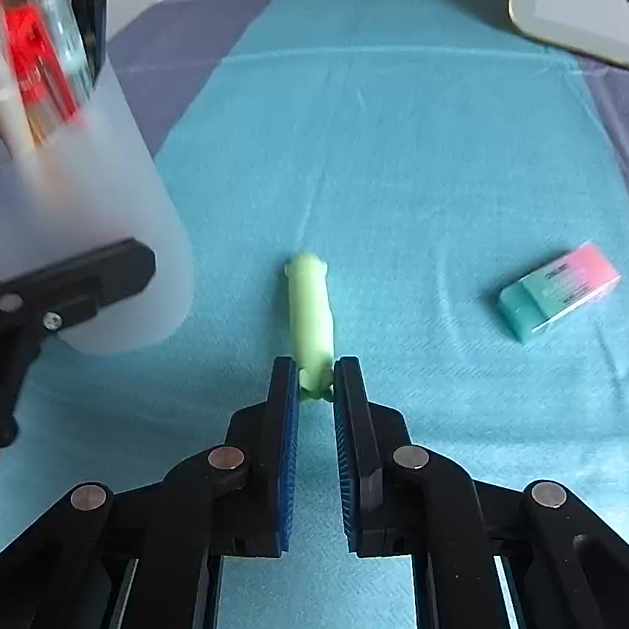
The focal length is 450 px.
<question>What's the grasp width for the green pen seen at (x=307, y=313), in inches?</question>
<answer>0.6 inches</answer>
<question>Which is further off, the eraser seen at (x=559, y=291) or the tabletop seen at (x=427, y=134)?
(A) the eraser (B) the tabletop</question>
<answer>(B) the tabletop</answer>
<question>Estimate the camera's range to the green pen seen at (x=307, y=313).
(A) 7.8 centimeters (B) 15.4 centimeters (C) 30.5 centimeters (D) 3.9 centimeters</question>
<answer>(B) 15.4 centimeters</answer>
